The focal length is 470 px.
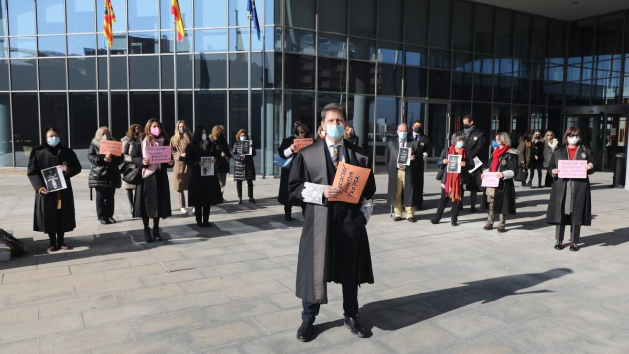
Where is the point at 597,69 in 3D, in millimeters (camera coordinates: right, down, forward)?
(13822, -5252, 23156)

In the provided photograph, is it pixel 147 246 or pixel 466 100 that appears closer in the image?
pixel 147 246

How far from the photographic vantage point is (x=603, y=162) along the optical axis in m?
22.0

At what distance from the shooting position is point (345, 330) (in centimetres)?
411

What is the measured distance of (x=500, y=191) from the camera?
823 centimetres

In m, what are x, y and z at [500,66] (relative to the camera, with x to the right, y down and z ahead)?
(8.32, -4.93, 21.22)

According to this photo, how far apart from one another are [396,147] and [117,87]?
1225cm

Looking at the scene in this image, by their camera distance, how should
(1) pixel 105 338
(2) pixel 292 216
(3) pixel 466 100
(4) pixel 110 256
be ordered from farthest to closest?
(3) pixel 466 100
(2) pixel 292 216
(4) pixel 110 256
(1) pixel 105 338

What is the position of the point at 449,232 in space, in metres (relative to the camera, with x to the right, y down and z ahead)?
(2.41, 0.98, 8.41)

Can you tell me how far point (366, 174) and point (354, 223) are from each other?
1.38ft

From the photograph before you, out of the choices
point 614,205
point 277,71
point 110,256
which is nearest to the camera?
point 110,256

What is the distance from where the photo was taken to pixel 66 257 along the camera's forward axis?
6387 mm

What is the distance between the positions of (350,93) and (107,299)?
45.6 feet

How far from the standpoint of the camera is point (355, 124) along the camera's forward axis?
17844 millimetres

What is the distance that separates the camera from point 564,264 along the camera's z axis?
6410 millimetres

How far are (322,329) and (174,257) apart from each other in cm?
303

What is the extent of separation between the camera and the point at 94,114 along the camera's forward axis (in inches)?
694

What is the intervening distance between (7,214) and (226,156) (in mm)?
4523

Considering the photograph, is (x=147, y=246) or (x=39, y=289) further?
(x=147, y=246)

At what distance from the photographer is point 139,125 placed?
31.3 ft

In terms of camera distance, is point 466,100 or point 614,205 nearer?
point 614,205

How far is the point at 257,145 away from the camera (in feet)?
54.4

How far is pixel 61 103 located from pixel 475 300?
17.5 meters
